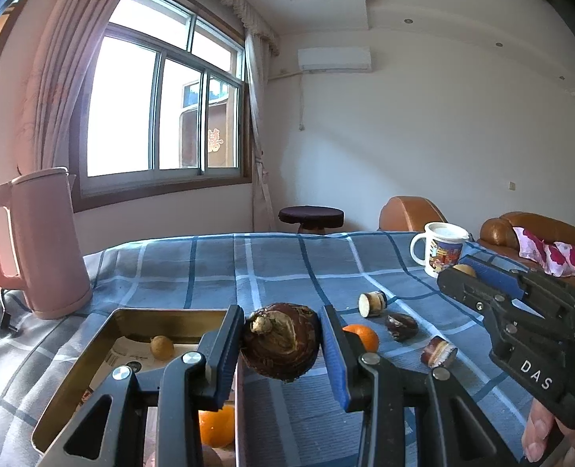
- The surface at column 349, row 438 is how far from the camera? Tell me briefly.
- Somewhere near 13 cm.
- Is the camera closer to the surface at column 289, row 95 than to the surface at column 214, row 113?
- no
- Can you tell how far the surface at column 412, row 170 is from the camera? Tell me briefly.
- The camera is 226 cm from the surface at column 412, row 170.
- How far off is the surface at column 263, row 114 from whoever took this picture? Tell me briefly.
- Somewhere near 233 cm.
- Give the 3D distance separating the surface at column 214, row 113 and the surface at column 291, row 82. Tell me briefly.
- roughly 104 cm
- Am I right that the surface at column 291, row 82 is closer to the camera than the surface at column 229, row 348, or not?
- no
